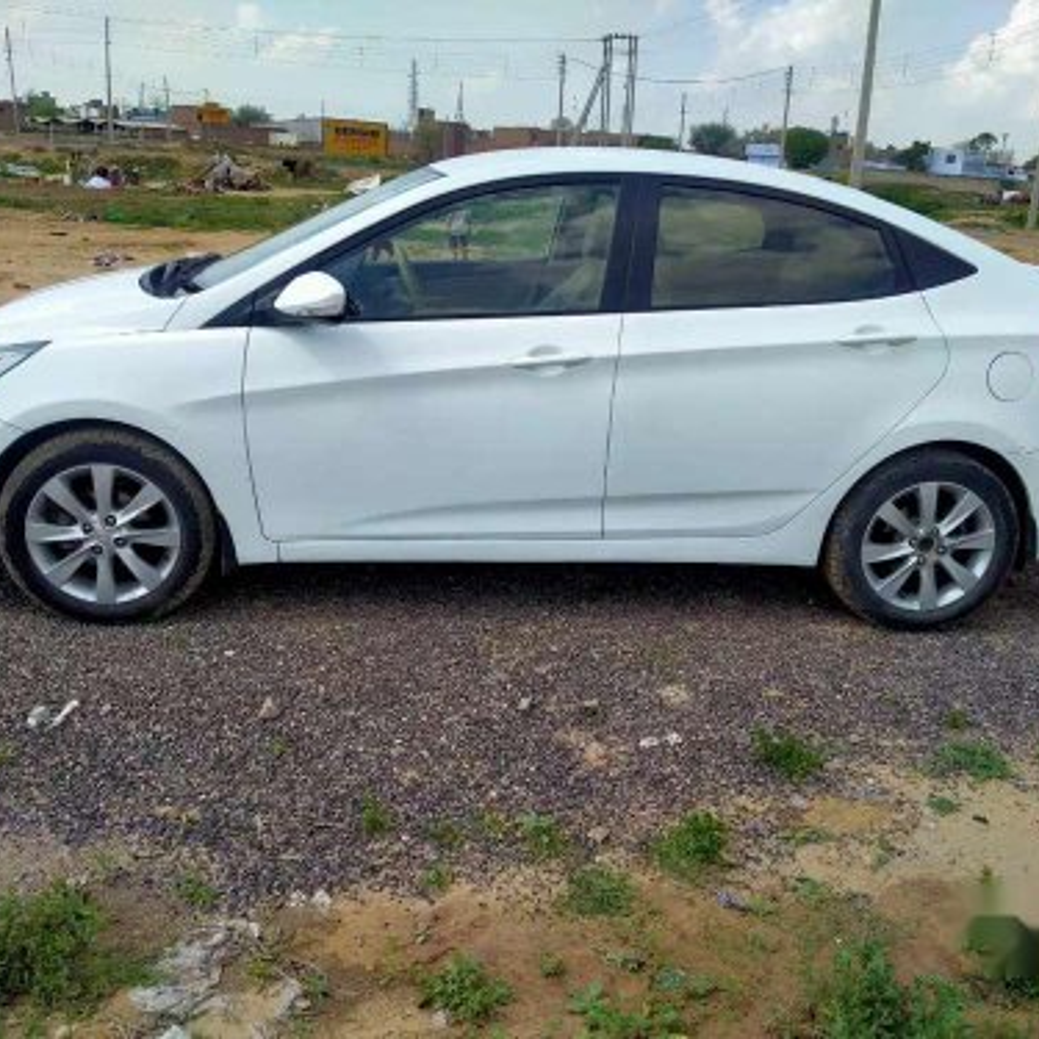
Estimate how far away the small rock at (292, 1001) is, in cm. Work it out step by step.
Edges: (292, 978), (292, 1016)
Real span ≈ 8.2 cm
Apparent span = 1016 - 978 = 38 px
Focal length ≈ 1220 px
Depth = focal length × real span / apparent span = 1220 × 8.2 / 38 = 263.3 cm
